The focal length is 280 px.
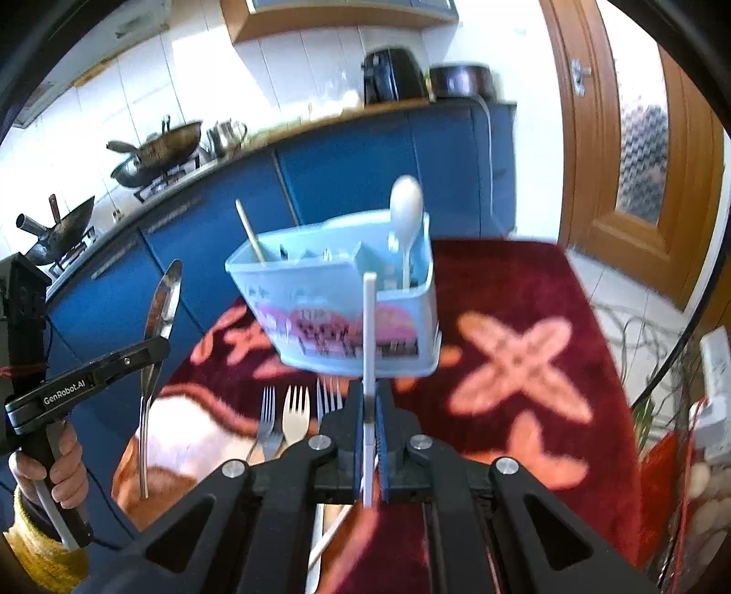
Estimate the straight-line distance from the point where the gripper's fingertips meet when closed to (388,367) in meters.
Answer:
0.148

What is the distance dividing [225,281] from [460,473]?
2.434 ft

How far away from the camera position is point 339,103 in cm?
82.9

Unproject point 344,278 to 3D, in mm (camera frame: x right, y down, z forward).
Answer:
(-16, -30, 211)

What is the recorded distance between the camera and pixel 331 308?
9.19 inches

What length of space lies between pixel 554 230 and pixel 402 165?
1031 mm

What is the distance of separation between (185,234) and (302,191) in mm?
326

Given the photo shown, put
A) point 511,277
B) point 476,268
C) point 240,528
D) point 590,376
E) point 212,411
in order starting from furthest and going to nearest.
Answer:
point 476,268 > point 511,277 > point 212,411 > point 590,376 > point 240,528

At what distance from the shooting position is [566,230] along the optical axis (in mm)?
1181

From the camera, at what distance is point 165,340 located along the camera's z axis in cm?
17.8

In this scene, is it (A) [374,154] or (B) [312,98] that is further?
(B) [312,98]

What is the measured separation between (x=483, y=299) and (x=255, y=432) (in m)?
0.308

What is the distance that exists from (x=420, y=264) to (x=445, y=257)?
190 mm

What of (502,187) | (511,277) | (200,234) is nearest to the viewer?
(511,277)

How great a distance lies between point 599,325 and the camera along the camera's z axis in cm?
25.2

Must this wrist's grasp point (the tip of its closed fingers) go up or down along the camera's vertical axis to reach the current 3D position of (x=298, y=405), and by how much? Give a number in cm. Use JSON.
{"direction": "down", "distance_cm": 5.1}

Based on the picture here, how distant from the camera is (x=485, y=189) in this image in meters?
1.143

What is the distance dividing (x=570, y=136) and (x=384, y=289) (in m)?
1.372

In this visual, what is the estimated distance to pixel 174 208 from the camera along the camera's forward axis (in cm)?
50.7

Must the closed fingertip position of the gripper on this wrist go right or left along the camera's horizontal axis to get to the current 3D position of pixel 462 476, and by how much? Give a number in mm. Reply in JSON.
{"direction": "right", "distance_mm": 24}

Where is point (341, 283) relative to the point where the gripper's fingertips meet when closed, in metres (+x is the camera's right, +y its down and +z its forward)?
(-0.020, -0.063, 0.085)

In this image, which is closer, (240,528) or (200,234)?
(240,528)

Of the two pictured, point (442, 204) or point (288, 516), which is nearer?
point (288, 516)

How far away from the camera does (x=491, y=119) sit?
954 millimetres

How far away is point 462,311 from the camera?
1.066ft

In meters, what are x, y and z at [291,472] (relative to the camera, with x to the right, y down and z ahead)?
(-0.020, 0.042, 0.065)

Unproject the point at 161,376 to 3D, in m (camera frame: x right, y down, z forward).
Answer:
(-0.598, 0.174, 0.648)
